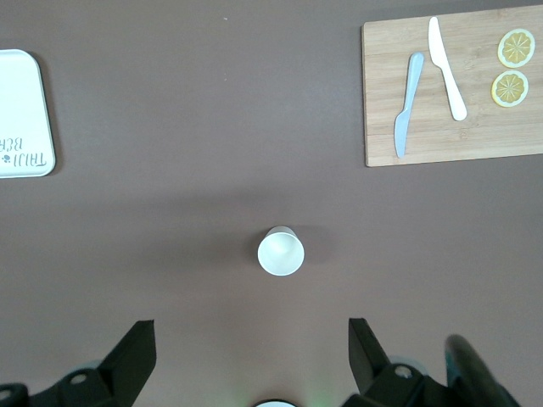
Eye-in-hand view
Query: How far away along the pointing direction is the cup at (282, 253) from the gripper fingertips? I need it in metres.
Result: roughly 0.382m
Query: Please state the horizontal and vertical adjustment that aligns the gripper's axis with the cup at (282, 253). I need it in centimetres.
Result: 2.9cm right; 6.7cm down
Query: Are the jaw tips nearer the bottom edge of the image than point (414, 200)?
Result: yes
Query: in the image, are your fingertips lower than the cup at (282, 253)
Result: yes
